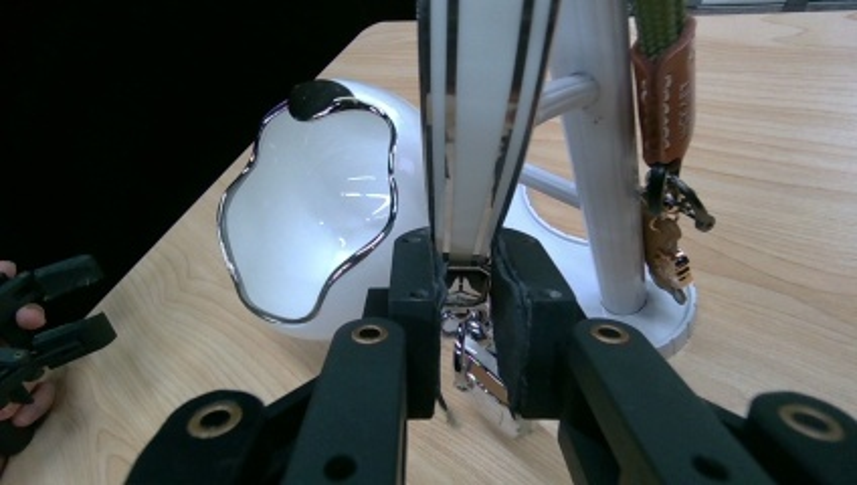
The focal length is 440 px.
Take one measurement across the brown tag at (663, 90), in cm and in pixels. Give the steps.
Actual size ≈ 1.5 cm
Endpoints: (637, 90), (694, 90)
Size in pixels = 694 - 637 = 57 px
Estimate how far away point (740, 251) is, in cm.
20.2
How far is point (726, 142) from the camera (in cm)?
23.9
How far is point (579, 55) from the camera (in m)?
0.102
